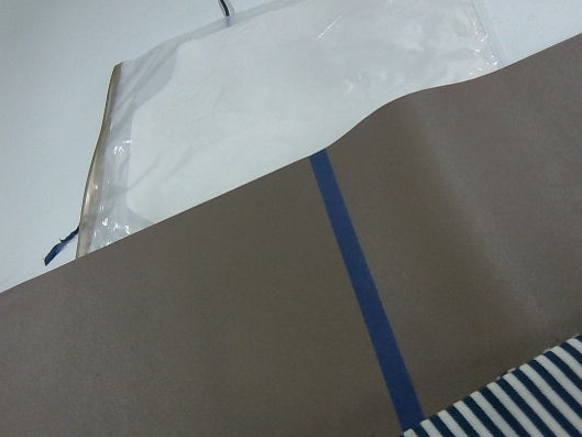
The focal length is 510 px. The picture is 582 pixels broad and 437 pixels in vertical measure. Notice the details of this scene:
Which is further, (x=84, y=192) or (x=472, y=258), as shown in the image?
(x=84, y=192)

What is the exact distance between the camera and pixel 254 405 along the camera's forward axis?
8.72 inches

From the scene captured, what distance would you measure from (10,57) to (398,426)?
682mm

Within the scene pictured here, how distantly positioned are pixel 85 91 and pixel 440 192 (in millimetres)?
465

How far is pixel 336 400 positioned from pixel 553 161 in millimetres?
141

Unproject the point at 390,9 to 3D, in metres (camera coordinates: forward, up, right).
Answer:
(0.462, 0.189, 0.089)

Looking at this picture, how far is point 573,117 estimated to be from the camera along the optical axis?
229mm

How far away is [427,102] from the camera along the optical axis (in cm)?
26.0

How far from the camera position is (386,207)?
0.243m

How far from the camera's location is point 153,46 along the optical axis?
0.567m

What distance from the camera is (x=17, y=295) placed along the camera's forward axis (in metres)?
0.309

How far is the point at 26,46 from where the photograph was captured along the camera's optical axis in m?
0.670

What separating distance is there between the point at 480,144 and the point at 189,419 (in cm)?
18.5

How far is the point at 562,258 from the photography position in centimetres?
20.2

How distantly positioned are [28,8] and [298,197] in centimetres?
64.2

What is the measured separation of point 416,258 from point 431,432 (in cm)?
8.2

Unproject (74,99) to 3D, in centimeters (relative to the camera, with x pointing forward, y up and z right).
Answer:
(57.4, 13.0, -23.6)

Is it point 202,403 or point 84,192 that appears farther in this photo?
point 84,192

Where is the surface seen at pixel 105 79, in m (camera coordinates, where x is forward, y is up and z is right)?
(0.571, 0.151, -0.202)

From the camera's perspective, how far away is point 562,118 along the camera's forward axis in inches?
9.10

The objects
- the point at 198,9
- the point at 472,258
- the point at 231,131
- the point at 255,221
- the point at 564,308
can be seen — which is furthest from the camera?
the point at 198,9

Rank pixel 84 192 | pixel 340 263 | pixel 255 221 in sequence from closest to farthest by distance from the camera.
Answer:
pixel 340 263 < pixel 255 221 < pixel 84 192

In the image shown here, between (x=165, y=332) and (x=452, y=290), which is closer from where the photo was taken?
(x=452, y=290)
